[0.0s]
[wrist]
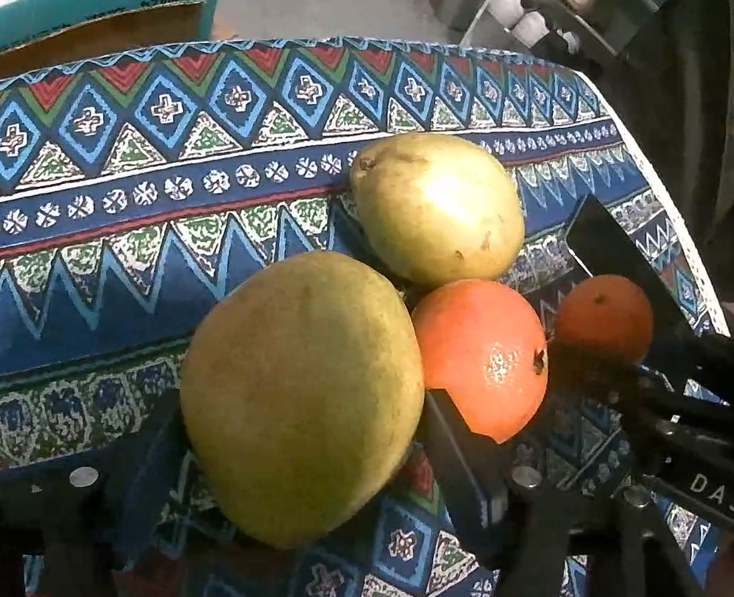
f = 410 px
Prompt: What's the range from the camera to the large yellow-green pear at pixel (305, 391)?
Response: 8.7 cm

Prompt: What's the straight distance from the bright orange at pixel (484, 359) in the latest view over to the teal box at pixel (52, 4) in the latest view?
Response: 39.7 cm

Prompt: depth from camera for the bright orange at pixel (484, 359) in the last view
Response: 12.7 cm

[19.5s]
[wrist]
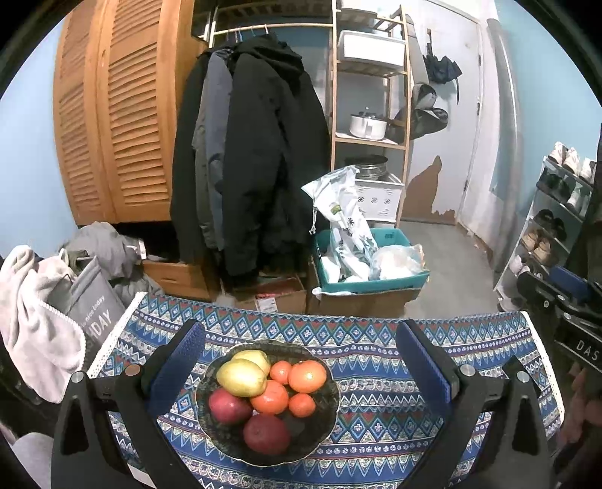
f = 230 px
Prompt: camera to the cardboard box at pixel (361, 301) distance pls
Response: 68.8 cm

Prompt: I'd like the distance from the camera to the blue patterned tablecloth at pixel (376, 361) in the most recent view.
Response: 40.1 cm

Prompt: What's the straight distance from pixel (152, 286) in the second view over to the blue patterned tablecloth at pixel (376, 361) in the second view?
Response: 97.4 cm

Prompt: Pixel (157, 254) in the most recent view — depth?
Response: 95.2 cm

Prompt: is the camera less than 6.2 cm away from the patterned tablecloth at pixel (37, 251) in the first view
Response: no

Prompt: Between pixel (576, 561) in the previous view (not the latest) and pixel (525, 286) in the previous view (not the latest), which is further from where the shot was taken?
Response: pixel (525, 286) in the previous view (not the latest)

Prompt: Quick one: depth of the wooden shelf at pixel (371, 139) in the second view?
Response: 77.6 cm

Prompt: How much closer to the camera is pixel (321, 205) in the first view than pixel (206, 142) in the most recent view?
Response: 36.4 cm

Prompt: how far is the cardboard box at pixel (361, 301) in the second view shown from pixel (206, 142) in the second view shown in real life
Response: 65.5 cm

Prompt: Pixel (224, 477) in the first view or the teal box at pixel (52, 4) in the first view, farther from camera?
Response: the teal box at pixel (52, 4) in the first view

